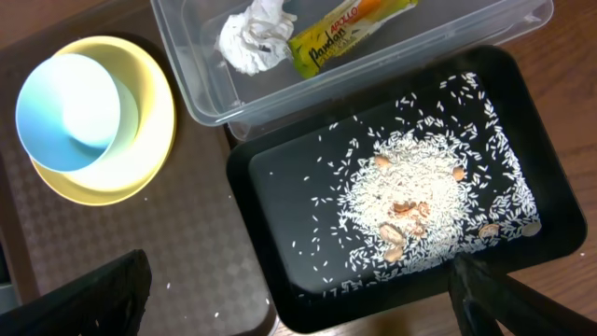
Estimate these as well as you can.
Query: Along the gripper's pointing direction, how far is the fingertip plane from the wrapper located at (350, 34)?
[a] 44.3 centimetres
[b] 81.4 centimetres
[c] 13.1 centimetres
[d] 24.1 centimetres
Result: [d] 24.1 centimetres
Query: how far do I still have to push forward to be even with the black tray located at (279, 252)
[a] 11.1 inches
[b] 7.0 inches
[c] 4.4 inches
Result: [b] 7.0 inches
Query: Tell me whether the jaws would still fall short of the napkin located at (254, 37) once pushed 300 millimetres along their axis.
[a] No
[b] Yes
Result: [a] No
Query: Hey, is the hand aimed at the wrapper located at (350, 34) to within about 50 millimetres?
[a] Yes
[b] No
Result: [b] No
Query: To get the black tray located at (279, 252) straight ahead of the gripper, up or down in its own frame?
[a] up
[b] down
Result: [b] down
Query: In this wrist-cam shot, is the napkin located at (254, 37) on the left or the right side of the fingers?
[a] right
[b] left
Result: [b] left
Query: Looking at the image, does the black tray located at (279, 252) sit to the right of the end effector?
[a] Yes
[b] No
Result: [b] No
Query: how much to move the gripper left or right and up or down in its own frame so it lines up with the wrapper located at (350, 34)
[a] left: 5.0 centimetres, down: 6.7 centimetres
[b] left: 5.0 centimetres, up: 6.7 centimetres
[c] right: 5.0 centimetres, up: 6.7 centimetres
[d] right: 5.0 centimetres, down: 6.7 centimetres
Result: [c] right: 5.0 centimetres, up: 6.7 centimetres
